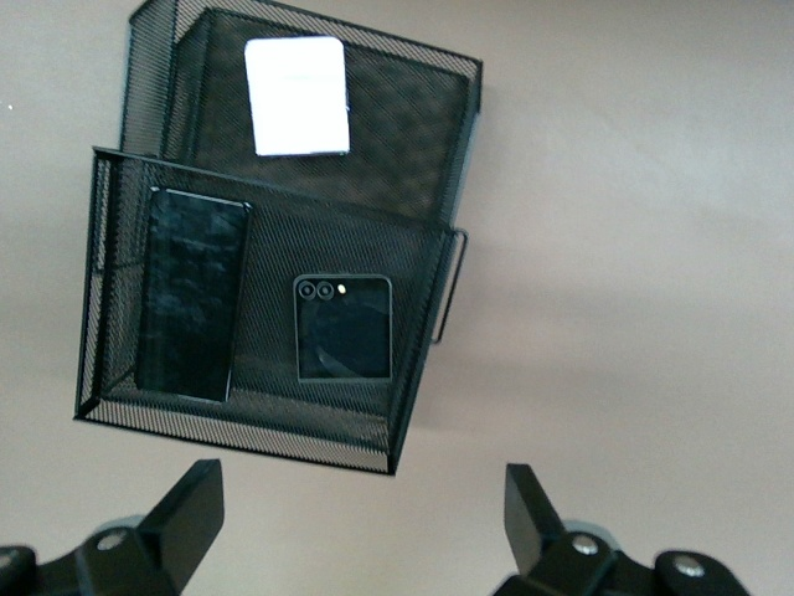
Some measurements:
the small squarish black phone at (343,327) aperture needed (m) = 0.071
the lavender-white phone at (298,94) width across (m) = 0.085
the long black slab phone at (189,296) width (real) (m) = 0.070
the long black slab phone at (189,296) tip-to-tip length (m) = 0.154
distance camera to the small squarish black phone at (343,327) (m) = 0.354
